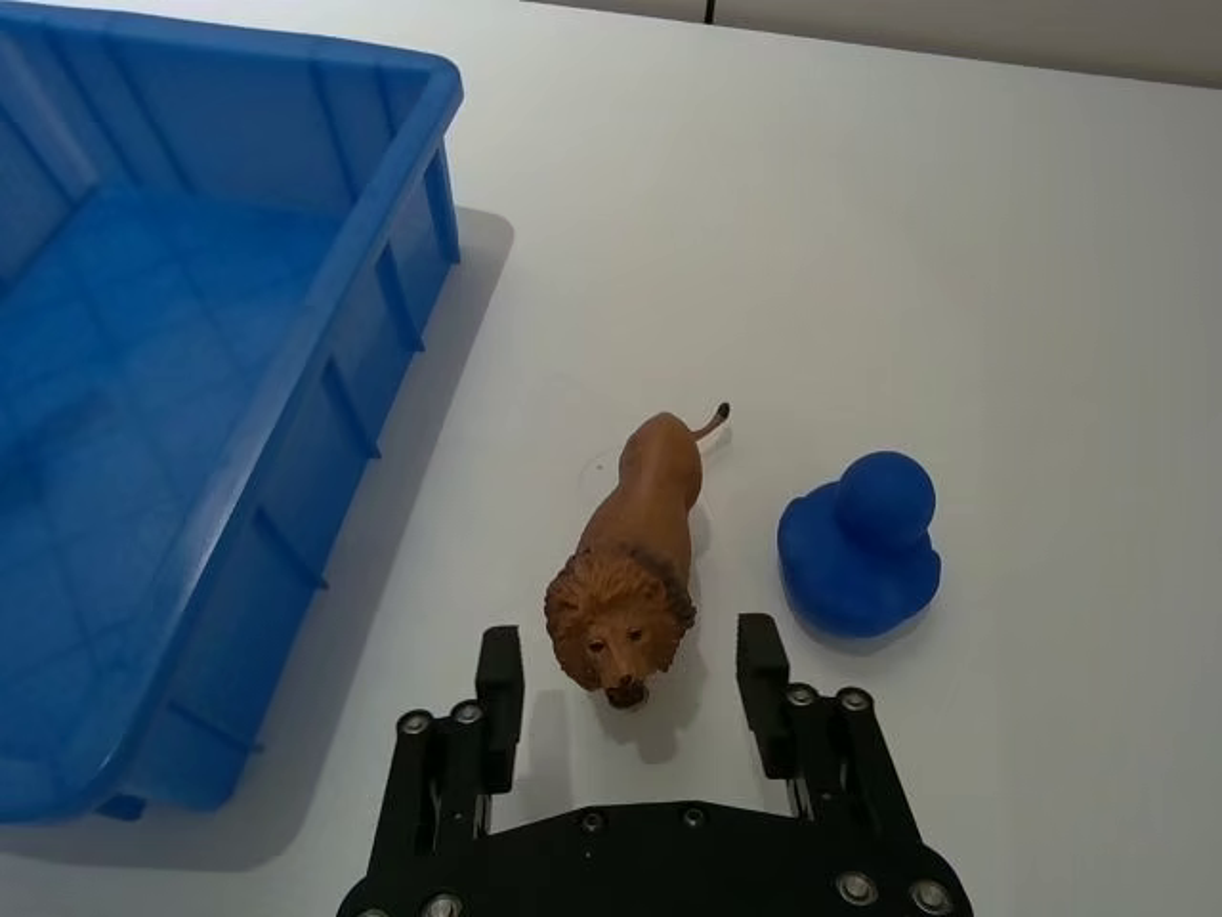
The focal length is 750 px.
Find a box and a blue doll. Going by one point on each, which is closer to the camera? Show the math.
Box: pixel (428, 86), depth ≈ 23.9 cm
Blue doll: pixel (865, 547), depth ≈ 20.4 cm
Comparison: 20.4 < 23.9
Closer: blue doll
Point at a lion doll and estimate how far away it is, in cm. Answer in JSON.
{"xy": [638, 554], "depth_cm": 16.7}
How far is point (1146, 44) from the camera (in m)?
0.378
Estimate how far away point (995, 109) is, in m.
0.363
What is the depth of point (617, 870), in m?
0.105
